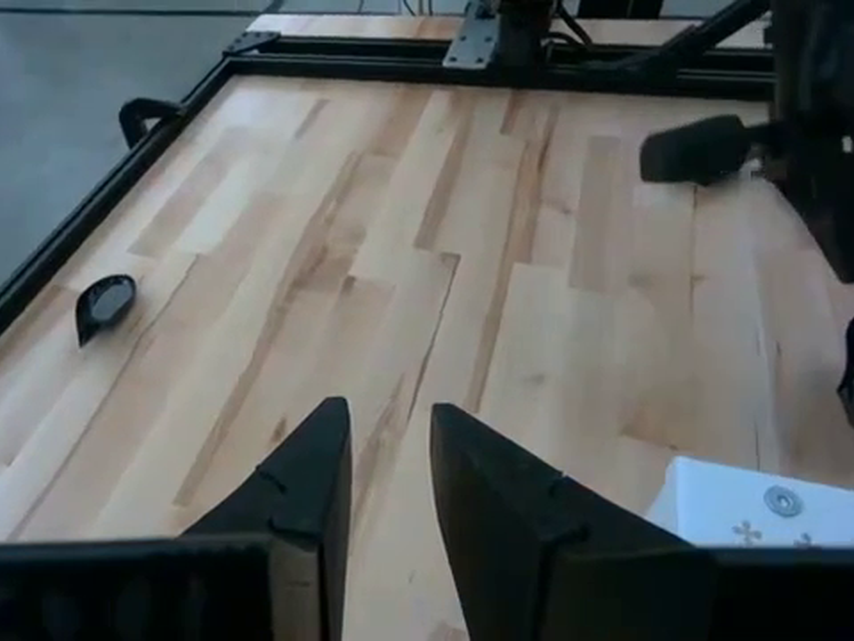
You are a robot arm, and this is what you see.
The real-world width of the teardrop-shaped plate at (x=107, y=300) is close to 6 cm.
